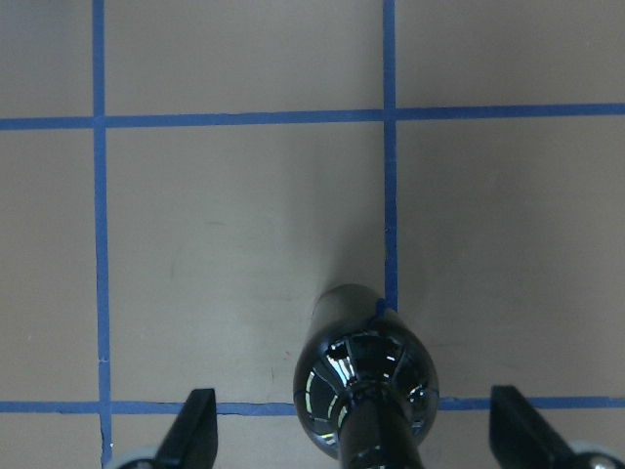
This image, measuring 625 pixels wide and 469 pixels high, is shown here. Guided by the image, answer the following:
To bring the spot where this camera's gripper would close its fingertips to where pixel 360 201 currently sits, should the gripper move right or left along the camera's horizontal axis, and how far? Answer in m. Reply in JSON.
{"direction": "right", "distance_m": 0.023}

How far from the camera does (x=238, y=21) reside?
349 mm

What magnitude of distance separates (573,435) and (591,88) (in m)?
0.281

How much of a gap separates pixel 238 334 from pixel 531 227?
9.85 inches

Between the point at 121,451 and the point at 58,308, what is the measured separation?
0.129m

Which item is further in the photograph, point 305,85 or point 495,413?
point 305,85

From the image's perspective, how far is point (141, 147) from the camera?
0.355m

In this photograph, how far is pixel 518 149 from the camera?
356mm

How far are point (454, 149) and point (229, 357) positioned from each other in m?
0.245

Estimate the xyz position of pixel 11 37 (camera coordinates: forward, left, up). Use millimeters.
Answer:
(349, 238, 153)

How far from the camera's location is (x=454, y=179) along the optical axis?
0.357 meters

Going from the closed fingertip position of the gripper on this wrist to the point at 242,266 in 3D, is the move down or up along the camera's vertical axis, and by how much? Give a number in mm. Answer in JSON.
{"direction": "up", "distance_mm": 32}

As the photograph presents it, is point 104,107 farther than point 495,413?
Yes

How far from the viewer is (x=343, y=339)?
224 mm

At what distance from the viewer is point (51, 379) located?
0.368 meters

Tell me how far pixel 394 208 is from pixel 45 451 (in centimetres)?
34.9

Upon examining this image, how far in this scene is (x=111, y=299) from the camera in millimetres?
363

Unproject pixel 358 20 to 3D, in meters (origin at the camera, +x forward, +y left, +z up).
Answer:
(0.349, -0.033, 0.165)

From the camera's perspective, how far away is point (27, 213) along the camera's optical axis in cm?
35.8

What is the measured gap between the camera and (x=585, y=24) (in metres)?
0.349

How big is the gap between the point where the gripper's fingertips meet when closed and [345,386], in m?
0.053

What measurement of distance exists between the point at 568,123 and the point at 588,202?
0.212ft

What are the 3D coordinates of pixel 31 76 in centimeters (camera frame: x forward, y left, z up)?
(35.1, 22.3, 12.3)

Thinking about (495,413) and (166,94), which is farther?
(166,94)

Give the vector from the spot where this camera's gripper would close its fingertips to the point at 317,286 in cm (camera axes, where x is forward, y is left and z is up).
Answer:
(20.2, 1.1, 1.6)
